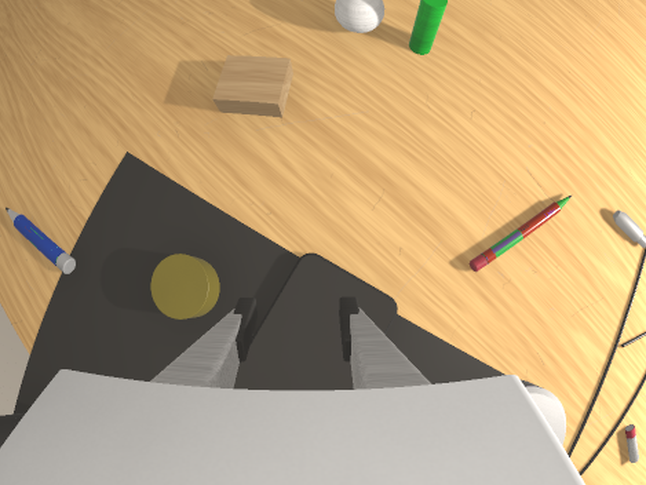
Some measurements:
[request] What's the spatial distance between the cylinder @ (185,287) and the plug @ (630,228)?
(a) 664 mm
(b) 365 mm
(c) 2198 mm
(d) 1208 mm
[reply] (b)
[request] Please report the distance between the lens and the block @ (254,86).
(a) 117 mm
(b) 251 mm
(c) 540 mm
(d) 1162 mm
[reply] (b)
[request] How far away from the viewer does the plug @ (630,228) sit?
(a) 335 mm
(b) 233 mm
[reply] (b)
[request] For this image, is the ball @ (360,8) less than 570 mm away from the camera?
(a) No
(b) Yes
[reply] (b)
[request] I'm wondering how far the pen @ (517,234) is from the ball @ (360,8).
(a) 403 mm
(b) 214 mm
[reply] (b)
